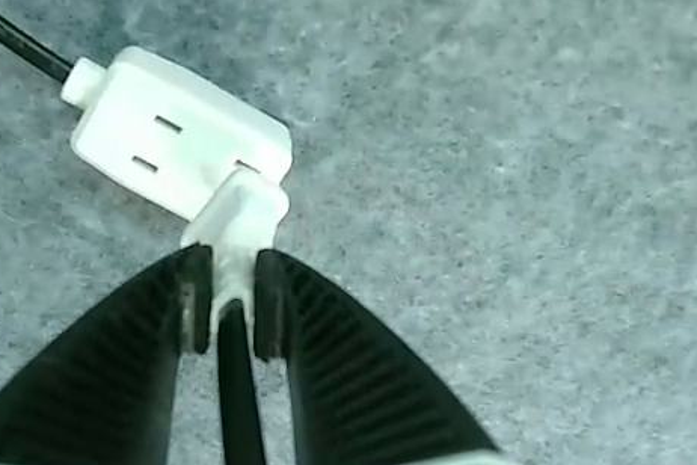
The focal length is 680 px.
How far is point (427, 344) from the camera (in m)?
0.206
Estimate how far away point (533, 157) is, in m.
0.184
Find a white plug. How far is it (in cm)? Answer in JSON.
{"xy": [168, 135], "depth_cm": 16.1}
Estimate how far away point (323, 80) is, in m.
0.175
